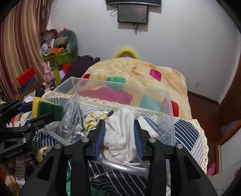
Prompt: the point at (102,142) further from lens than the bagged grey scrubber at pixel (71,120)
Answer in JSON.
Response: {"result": false}

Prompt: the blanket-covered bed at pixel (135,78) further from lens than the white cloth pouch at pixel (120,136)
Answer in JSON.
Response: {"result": true}

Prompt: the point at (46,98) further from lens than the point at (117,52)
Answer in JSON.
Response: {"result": false}

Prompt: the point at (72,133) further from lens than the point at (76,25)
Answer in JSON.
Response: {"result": false}

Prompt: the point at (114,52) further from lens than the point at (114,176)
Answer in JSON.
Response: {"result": true}

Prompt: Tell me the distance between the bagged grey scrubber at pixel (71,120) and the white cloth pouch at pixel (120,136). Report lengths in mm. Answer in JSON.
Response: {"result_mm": 115}

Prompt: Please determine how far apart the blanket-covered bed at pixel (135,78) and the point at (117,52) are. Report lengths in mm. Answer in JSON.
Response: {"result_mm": 1007}

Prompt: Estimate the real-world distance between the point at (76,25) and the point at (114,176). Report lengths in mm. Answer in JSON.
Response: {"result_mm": 1829}

